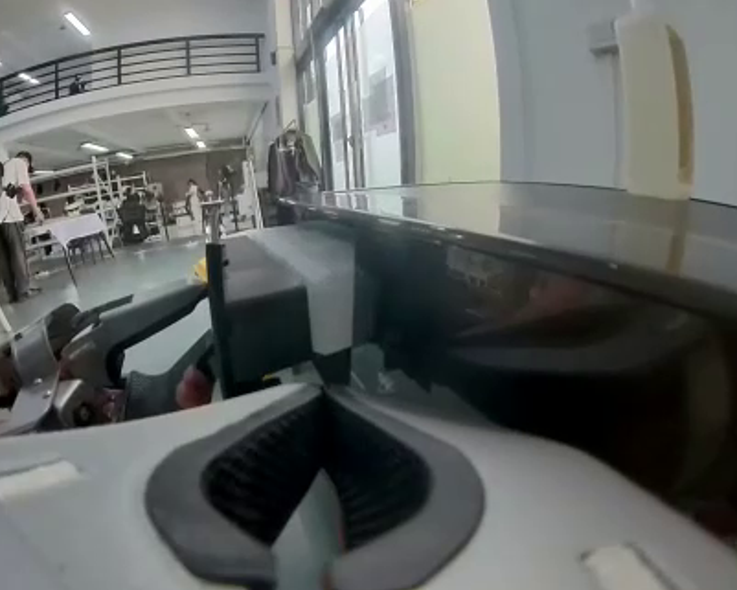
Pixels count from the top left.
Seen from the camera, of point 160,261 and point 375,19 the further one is point 160,261.
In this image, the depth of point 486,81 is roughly 1.08m.
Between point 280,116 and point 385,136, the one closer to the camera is point 385,136.
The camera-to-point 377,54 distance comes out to 1.62m.
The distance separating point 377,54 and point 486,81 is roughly 1.06m.
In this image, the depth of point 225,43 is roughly 3.12m.
